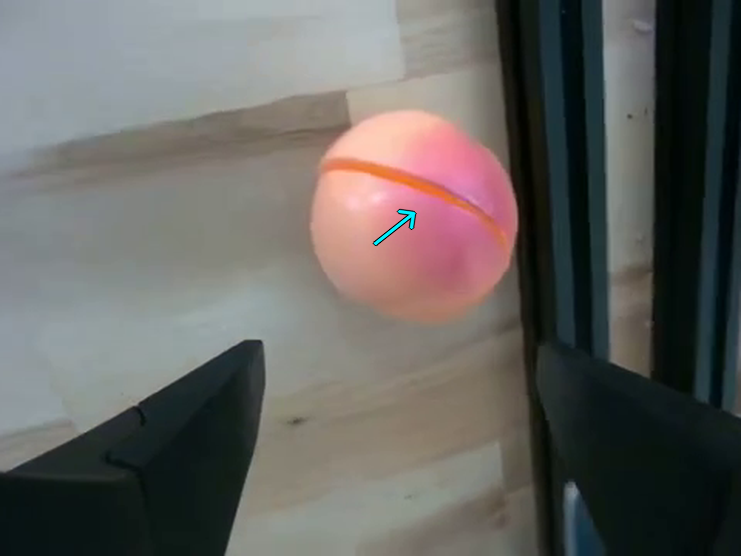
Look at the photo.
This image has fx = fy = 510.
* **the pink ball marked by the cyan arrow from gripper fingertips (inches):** 1.3
